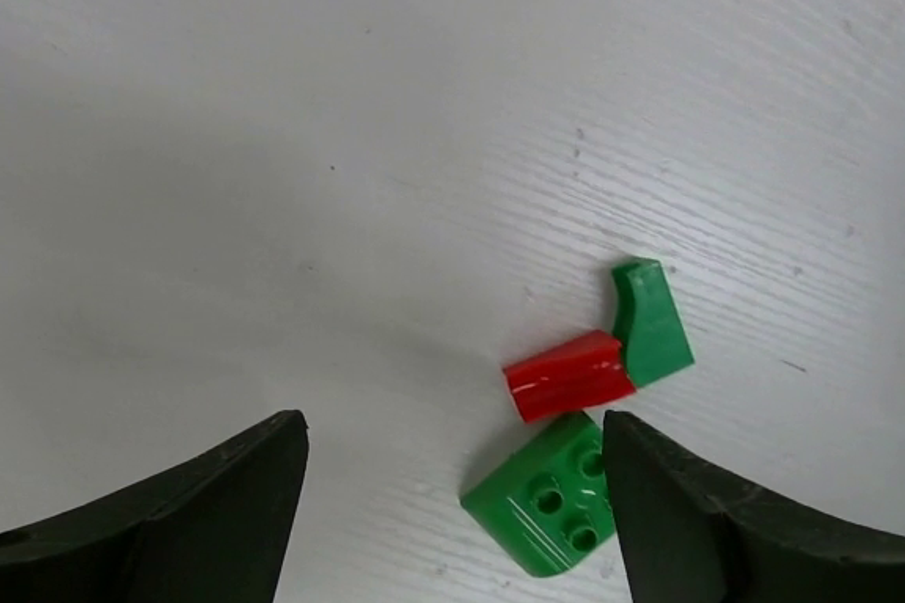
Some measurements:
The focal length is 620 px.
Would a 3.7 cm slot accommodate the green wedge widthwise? yes
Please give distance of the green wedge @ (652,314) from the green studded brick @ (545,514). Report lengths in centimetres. about 6.2 cm
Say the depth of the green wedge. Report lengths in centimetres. about 16.7 cm
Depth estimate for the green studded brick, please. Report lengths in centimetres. about 17.0 cm
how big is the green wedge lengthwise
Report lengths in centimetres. about 3.4 cm
